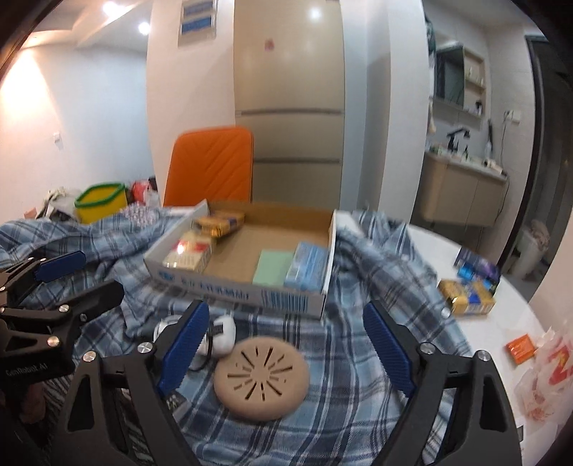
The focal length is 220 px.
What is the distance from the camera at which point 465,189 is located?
3.292ft

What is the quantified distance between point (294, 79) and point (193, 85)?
35.74 inches

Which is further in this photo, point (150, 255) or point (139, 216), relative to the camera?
point (139, 216)

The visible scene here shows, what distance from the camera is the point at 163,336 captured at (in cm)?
7.6

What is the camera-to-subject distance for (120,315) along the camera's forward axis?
0.20 meters

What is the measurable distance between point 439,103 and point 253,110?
1.37 meters

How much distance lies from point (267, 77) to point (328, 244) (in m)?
0.89

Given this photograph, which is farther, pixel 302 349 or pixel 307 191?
pixel 307 191

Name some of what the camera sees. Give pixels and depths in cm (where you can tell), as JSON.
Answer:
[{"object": "plaid shirt", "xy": [359, 251], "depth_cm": 27.9}, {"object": "cardboard tray", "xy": [280, 301], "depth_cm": 22.1}, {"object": "tan slotted disc", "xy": [261, 380], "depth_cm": 15.2}, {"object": "bench", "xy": [508, 304]}]

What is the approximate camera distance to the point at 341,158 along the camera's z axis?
3.199 ft

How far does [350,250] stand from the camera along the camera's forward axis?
0.961 feet

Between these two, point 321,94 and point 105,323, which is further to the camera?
point 321,94

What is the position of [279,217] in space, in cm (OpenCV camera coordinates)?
(-1.2, -4.1, 37.2)

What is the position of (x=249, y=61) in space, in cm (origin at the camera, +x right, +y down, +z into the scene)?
(-17.0, -82.1, 74.5)

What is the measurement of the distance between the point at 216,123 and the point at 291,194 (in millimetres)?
844

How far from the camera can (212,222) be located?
320mm

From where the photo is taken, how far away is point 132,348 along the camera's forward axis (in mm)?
173

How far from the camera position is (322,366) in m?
0.17
